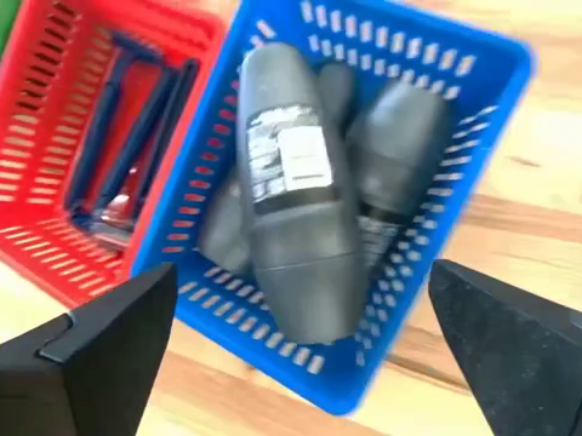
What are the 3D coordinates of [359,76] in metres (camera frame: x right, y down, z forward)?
(0.034, -0.071, 0.200)

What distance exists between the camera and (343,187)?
5.60 inches

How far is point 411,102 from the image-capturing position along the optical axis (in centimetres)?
16.2

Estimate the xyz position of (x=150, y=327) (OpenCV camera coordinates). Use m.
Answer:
(-0.031, 0.025, 0.087)

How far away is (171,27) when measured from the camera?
0.19 m

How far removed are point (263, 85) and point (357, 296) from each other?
0.08 metres

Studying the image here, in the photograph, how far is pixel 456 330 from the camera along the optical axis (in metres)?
0.10

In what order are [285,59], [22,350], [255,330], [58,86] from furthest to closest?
1. [58,86]
2. [255,330]
3. [285,59]
4. [22,350]

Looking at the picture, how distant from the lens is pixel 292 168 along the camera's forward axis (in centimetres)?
13.7

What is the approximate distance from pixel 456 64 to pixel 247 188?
97 mm

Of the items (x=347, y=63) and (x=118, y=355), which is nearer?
(x=118, y=355)

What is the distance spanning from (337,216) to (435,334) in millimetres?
102

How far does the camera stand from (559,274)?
186 millimetres

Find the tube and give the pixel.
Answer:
(295, 195)

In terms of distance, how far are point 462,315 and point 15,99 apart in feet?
0.77

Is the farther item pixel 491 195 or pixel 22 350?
pixel 491 195

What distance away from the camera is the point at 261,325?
183 millimetres

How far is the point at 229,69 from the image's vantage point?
16.8 cm
